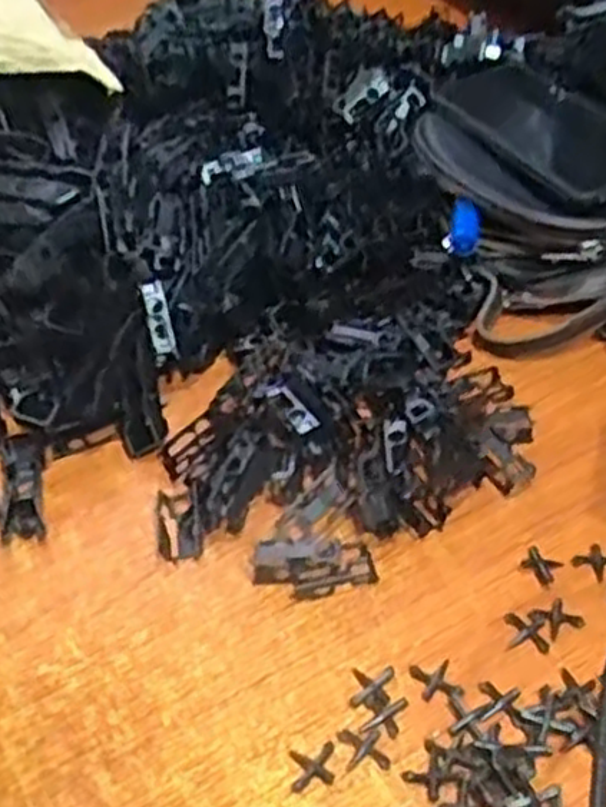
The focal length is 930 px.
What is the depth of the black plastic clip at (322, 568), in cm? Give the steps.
Edges: (251, 570), (376, 566)
True size: about 5.6 cm
Apparent size = sqrt((376 - 251)^2 + (570 - 566)^2) = 125 px
Depth = focal length * true size / apparent size = 930 * 5.6 / 125 = 41.7 cm
